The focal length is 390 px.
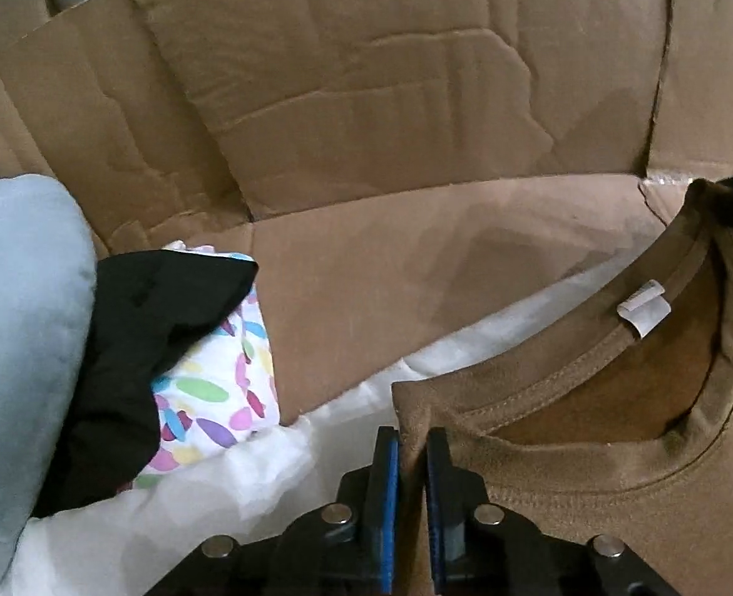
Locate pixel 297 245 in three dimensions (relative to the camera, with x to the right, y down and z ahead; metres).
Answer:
(-0.045, -0.034, 0.247)

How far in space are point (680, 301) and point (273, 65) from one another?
239 mm

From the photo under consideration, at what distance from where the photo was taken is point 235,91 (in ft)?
0.559

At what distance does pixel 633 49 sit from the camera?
0.176 m

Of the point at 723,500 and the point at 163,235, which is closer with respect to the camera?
the point at 723,500

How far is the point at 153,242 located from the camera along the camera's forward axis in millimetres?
226

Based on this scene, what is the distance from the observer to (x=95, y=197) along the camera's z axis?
0.601 ft

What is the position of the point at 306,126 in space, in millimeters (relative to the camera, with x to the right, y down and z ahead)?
(-35, -96, 200)

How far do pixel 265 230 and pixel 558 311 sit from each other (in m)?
0.187

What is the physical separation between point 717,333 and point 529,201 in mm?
143

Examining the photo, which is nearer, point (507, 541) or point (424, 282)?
point (507, 541)

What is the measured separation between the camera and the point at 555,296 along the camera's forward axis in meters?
0.168

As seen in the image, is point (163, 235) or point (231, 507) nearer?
point (231, 507)

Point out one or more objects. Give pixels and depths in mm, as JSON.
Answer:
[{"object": "brown shirt", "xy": [675, 537], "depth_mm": 93}]

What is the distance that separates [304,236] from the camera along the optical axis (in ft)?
0.820

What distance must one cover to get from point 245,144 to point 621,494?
0.248 m

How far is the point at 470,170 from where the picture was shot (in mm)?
247

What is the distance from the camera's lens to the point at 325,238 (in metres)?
0.245
